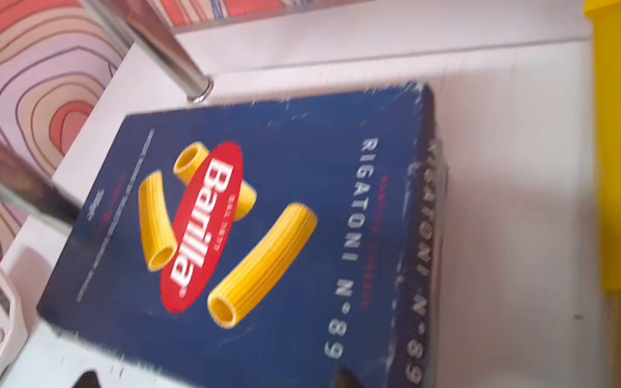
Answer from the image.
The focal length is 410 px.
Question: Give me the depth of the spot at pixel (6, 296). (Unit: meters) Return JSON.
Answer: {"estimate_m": 0.388}

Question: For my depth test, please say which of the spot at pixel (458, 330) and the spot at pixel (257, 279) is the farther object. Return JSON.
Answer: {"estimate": "spot at pixel (458, 330)"}

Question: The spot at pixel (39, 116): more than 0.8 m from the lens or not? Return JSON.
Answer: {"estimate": false}

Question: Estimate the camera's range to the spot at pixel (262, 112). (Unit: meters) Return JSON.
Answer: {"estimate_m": 0.226}

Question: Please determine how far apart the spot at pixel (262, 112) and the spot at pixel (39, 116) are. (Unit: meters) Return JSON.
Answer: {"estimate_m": 0.531}

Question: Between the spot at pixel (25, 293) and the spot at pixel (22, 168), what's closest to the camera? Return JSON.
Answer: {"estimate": "spot at pixel (22, 168)"}

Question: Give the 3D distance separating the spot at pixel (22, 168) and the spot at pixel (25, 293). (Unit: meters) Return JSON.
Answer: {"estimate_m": 0.287}

